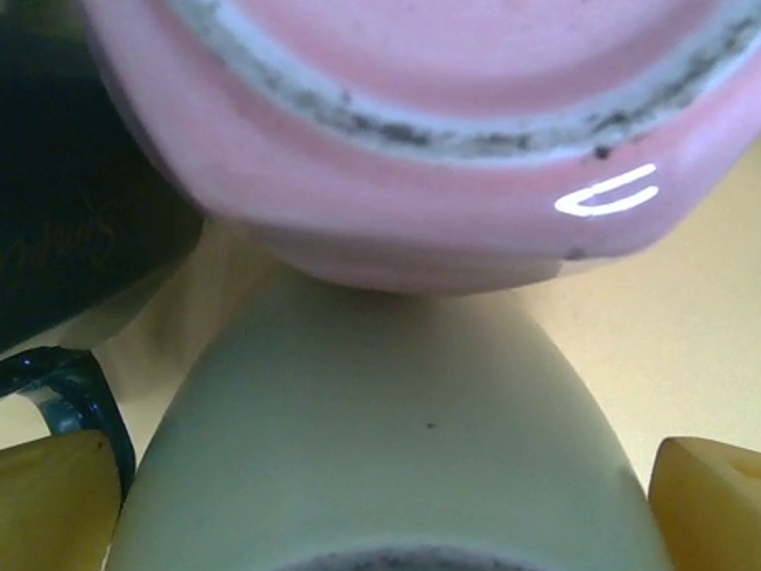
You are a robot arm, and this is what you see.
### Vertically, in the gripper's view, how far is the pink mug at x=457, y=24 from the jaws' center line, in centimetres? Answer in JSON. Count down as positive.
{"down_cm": -7}

